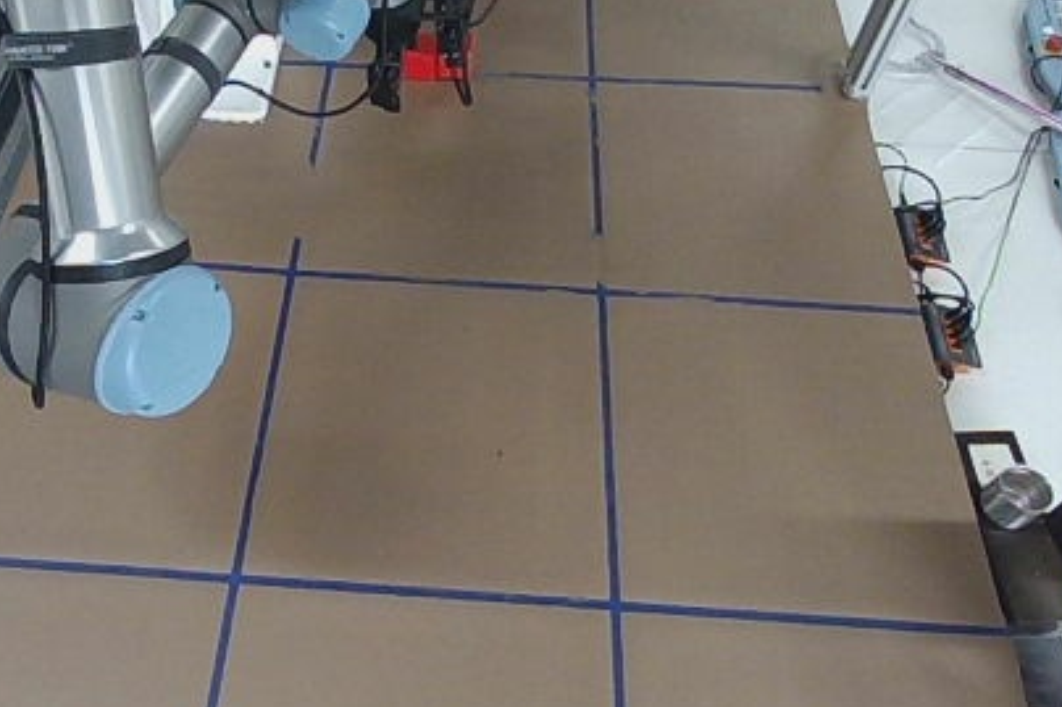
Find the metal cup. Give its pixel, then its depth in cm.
(1015, 495), 108.9 cm
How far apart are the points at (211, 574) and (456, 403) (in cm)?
33.3
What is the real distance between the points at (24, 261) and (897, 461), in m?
0.939
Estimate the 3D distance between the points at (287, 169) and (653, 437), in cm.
61.5
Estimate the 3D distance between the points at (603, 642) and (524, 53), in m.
0.896
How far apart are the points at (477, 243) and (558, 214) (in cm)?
12.2
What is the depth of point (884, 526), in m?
1.057
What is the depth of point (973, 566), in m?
1.032
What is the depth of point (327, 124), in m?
1.406
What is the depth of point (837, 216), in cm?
130.8
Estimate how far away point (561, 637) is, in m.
0.987
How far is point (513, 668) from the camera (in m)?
0.969
